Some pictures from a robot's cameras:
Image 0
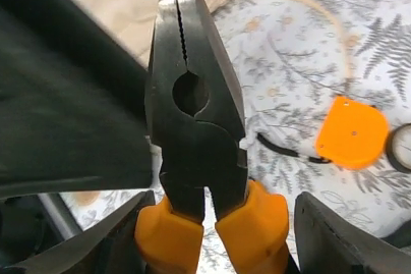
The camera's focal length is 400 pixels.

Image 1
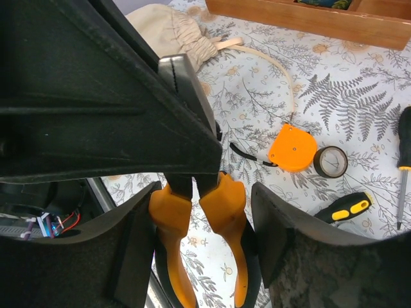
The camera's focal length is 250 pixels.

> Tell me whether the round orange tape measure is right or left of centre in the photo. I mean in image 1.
Right.
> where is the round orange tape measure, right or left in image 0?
Right.
